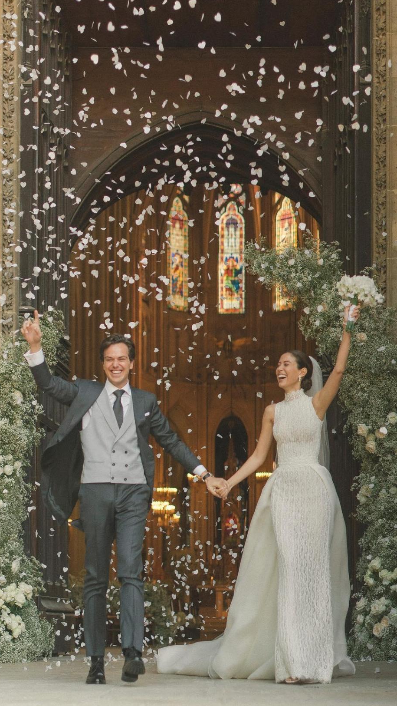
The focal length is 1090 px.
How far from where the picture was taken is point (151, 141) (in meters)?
11.8

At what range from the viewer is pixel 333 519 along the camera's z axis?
5817 millimetres

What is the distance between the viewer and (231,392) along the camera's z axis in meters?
27.2

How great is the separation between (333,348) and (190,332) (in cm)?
1781

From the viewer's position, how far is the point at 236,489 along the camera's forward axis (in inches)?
1072

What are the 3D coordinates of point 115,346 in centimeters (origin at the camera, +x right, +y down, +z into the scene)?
(-40, -3, 527)

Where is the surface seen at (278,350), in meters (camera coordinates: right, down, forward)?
(1.98, -0.07, 27.02)

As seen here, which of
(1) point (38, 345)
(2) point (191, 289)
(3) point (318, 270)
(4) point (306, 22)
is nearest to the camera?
(1) point (38, 345)

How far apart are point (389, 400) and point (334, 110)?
13.7ft

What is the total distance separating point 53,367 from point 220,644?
4139mm

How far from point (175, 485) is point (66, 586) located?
1499cm

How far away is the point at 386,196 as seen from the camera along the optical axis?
8959 millimetres

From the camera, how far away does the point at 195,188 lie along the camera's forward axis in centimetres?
2569

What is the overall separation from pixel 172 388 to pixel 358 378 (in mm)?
17921

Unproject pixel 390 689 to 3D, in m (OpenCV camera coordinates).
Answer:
(0.83, 1.45, 4.71)

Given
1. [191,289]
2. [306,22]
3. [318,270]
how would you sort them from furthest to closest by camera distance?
[191,289] → [306,22] → [318,270]

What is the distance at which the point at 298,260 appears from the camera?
9.01 meters

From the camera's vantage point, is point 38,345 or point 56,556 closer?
point 38,345

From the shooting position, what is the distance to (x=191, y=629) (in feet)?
48.4

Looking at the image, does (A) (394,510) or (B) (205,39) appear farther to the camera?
(B) (205,39)

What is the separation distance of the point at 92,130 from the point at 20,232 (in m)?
2.96

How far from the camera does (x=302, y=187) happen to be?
37.9 feet

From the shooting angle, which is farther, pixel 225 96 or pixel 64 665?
pixel 225 96
